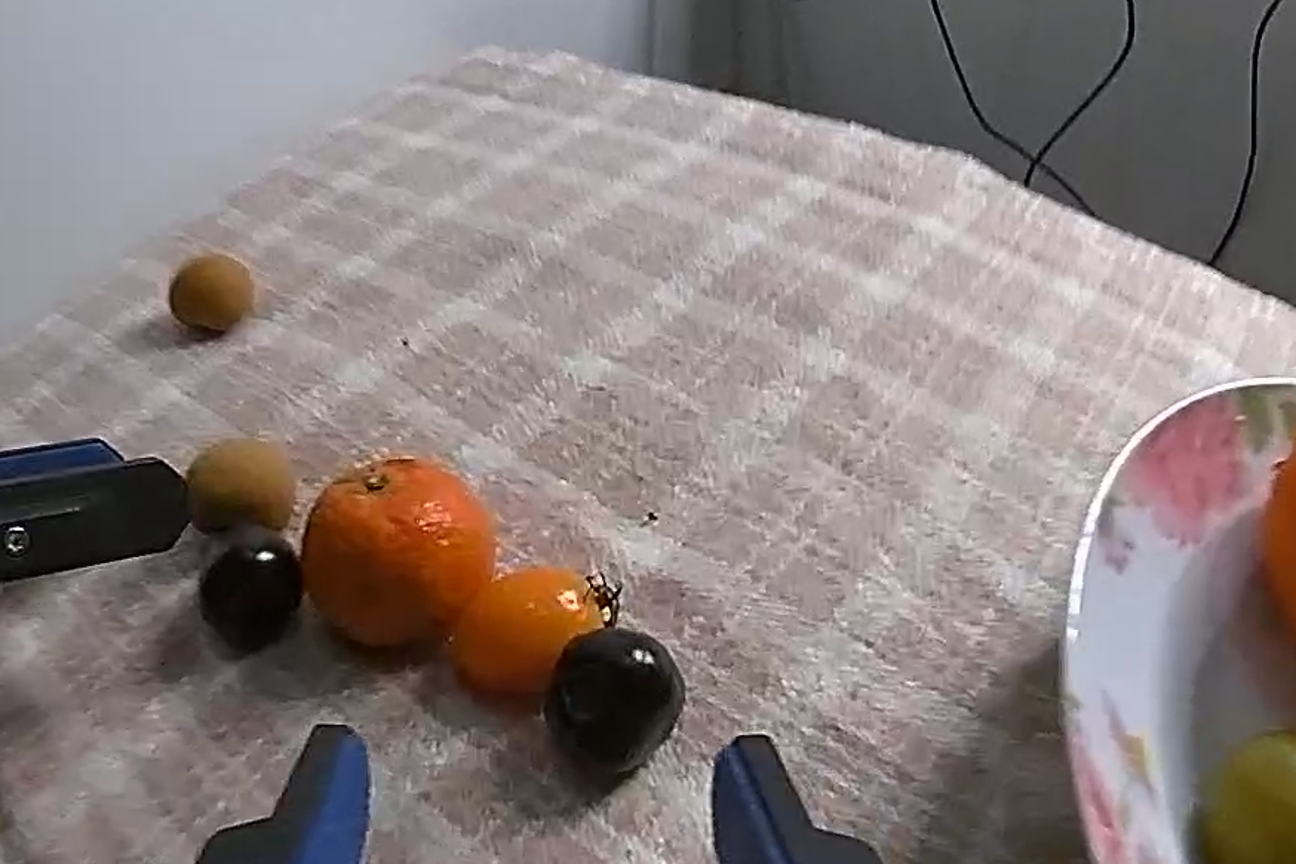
Operator: To centre the green grape-like fruit at pixel (1278, 826) in the photo, should the green grape-like fruit at pixel (1278, 826) be slid right or left, as seen from the camera?
Robot: left
Operator: Spin the picture half a turn in its own plane. Which side of the dark plum is the mandarin at pixel (396, 547) on then, left or right?
Robot: right
Operator: Explaining to a person looking back at the camera: is the dark plum on their right or left relative to the green grape-like fruit at pixel (1278, 826)?
Robot: right
Operator: Dragging the mandarin at pixel (396, 547) to the right in the image: toward the centre or away from the centre?
Robot: toward the centre
Operator: Suppose the image is mirrored top-to-bottom; is the dark plum then positioned higher in it than the mandarin at pixel (396, 547)?
Robot: yes
